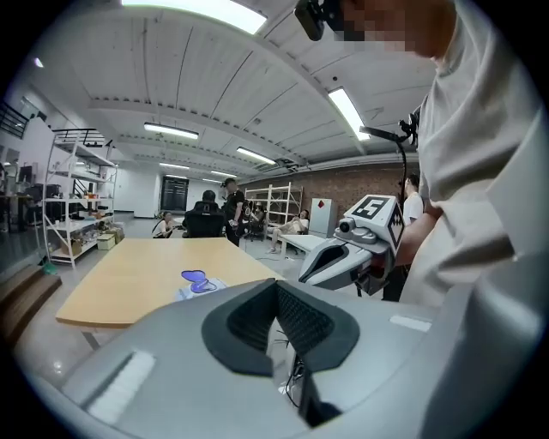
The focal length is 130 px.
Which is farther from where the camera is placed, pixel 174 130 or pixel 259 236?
pixel 259 236

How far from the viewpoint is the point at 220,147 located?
12.284ft

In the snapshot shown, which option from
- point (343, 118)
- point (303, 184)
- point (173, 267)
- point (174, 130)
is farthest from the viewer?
point (303, 184)

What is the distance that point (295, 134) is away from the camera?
276.4 centimetres

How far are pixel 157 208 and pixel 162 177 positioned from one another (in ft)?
5.06

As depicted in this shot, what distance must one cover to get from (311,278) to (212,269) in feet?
2.35

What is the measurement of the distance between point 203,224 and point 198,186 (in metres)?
4.81

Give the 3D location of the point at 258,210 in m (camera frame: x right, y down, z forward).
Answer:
(-0.520, -0.267, 4.557)

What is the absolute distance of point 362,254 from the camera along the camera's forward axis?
0.16 m

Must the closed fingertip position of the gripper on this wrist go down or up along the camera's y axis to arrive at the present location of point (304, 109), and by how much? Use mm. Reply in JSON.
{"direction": "up", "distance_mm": 1996}

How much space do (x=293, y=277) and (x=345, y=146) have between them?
3.38 m

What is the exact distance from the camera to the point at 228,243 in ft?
3.98

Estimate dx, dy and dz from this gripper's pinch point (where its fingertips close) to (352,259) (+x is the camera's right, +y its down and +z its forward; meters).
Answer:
(0.100, 0.003, 0.046)

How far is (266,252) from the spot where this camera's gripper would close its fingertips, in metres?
3.41

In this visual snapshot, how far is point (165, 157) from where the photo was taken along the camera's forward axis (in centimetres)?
433.9

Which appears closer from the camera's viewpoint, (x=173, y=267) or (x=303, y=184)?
(x=173, y=267)

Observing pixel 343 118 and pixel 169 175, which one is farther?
pixel 169 175

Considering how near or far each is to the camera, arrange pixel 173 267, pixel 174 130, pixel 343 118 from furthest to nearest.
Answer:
pixel 174 130 → pixel 343 118 → pixel 173 267

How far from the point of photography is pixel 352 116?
1.38 meters

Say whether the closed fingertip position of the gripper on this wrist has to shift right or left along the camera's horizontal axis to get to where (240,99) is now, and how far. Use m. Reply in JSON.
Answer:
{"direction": "left", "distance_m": 0.566}

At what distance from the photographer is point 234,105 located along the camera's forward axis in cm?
189.9

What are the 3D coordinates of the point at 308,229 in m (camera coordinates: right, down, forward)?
(0.959, 0.312, 3.465)

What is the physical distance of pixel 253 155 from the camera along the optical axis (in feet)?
11.13

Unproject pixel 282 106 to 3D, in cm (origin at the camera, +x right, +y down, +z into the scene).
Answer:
(16.6, -197.7, 187.8)

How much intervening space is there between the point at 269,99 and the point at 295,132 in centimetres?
111.3

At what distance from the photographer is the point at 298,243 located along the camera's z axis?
1.60 meters

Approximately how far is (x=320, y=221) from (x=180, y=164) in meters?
5.88
